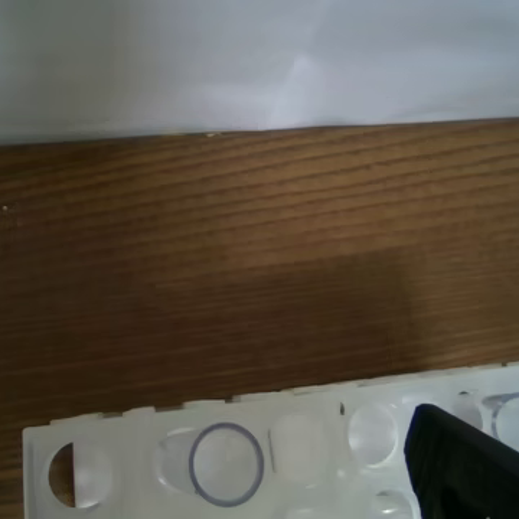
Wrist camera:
the rack located at 317,433 side relative to gripper (left/right) ... Right
TCP approach offset of the test tube located at 224,460 ... 1 in
Image up/down needed from the gripper's centerline for the test tube located at 224,460 ... Down
